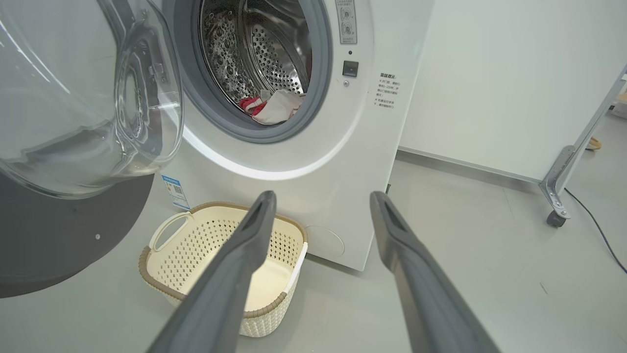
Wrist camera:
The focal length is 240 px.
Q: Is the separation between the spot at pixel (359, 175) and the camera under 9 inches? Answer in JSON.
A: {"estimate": false}
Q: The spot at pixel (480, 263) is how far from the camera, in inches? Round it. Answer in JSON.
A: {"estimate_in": 26}
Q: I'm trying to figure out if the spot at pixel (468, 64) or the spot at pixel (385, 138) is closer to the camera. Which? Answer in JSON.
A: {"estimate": "spot at pixel (385, 138)"}
